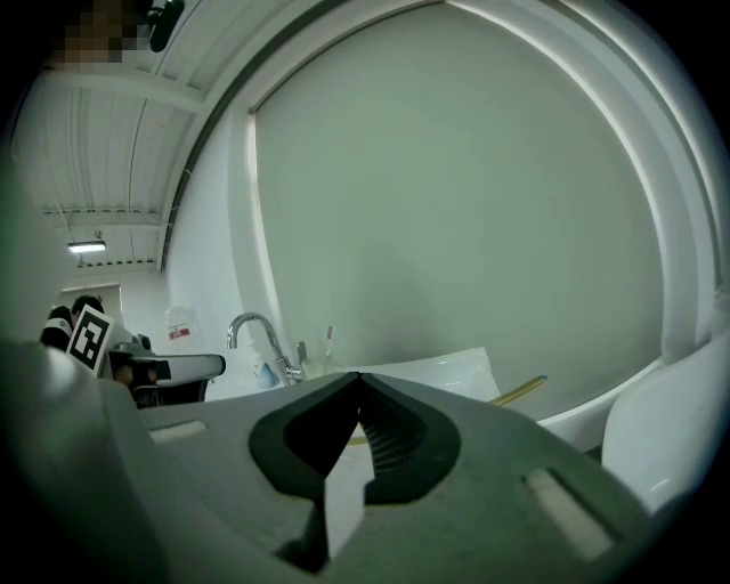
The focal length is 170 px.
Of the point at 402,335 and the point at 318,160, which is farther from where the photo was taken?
the point at 318,160

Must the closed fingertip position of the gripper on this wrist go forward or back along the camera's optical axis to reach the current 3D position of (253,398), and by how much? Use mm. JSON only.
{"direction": "back", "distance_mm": 46}

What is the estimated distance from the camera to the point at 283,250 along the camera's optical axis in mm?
693

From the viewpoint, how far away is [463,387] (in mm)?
281

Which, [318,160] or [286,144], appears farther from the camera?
[286,144]

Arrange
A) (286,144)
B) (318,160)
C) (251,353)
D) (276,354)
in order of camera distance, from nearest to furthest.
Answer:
(276,354) → (251,353) → (318,160) → (286,144)

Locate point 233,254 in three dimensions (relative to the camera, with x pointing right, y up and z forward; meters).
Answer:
(-0.577, 0.163, 0.642)

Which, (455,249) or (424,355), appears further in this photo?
(424,355)

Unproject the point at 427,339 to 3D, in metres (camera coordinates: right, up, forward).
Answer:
(0.177, -0.134, 0.461)

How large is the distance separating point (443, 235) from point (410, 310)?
0.734 feet

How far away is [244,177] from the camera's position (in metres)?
0.734

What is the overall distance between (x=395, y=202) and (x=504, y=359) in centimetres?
53.4

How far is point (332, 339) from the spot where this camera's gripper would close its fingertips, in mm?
288

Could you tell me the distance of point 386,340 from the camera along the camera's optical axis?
51.8 cm

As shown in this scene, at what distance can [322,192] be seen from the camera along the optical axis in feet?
1.872

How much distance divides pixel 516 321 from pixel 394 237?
15.64 inches

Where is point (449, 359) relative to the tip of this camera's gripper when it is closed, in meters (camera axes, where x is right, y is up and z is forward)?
(0.183, -0.087, 0.214)

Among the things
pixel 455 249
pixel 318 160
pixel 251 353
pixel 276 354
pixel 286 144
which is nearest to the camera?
pixel 455 249

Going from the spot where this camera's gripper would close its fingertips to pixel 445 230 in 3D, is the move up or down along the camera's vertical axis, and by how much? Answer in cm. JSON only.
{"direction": "up", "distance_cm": 21.2}

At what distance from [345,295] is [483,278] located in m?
0.411

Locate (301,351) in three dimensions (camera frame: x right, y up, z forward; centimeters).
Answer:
(-17.4, -16.6, 44.7)

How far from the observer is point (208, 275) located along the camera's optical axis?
2.601 feet

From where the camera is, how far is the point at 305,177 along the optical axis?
60.2 centimetres

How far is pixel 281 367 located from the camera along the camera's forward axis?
0.445 metres

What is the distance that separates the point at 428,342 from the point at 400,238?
30.4cm

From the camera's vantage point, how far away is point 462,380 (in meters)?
0.296

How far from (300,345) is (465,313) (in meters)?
0.453
